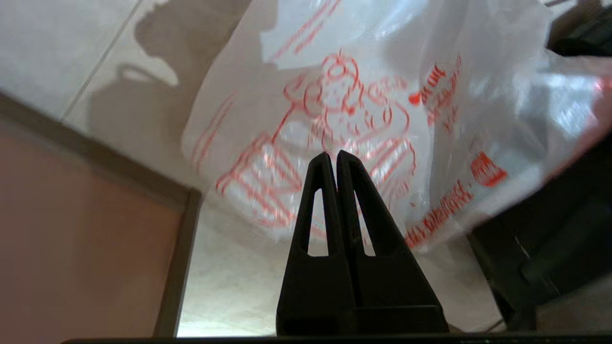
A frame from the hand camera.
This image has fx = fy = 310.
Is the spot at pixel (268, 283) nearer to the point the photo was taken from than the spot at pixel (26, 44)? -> No.
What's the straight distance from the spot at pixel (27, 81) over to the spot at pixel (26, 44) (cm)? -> Roughly 3.7 centimetres in a straight line.
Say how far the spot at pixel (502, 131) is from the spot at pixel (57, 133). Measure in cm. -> Looks like 45.2 centimetres.
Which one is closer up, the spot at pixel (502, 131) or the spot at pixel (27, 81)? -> The spot at pixel (502, 131) is the nearer one.
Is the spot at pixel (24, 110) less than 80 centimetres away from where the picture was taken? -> Yes.
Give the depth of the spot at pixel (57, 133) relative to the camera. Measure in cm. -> 34.2 centimetres, roughly.
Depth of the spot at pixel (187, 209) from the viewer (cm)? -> About 40.5 centimetres from the camera.
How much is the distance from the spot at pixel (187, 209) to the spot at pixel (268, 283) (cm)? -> ~25.6 centimetres
